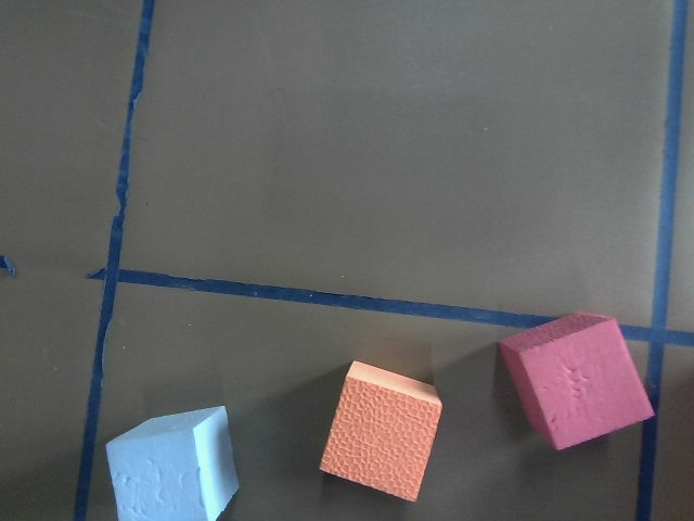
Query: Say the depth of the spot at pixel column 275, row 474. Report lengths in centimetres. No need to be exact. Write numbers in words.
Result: thirty-seven centimetres
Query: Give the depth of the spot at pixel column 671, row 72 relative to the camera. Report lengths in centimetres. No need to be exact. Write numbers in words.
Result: thirty-six centimetres
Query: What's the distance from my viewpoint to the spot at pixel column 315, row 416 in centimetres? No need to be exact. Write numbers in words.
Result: thirty-six centimetres
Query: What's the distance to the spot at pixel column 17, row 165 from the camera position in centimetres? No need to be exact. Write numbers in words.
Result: forty centimetres
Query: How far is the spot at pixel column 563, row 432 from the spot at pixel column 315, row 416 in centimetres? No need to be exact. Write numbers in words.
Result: seventeen centimetres
